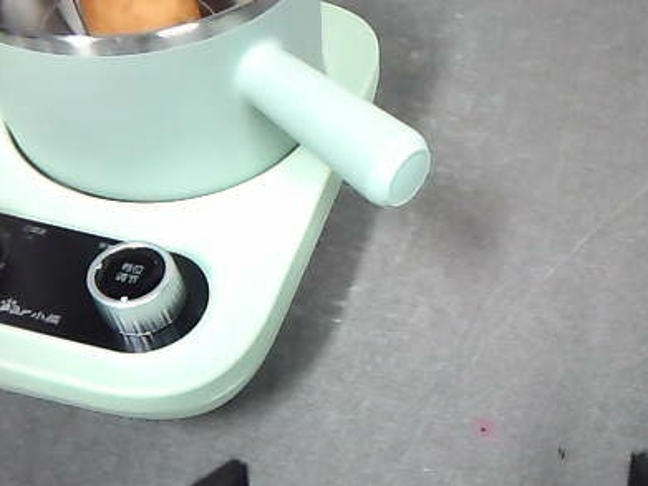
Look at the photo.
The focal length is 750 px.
Roughly how long would you say the pot handle is?
Options: 9 centimeters | 6 centimeters
9 centimeters

What is the distance between the camera and the pot handle?
Options: 28 centimeters | 51 centimeters | 95 centimeters
28 centimeters

What's the minimum gripper opening that fits around the pot handle? Roughly is fine.
3 centimeters

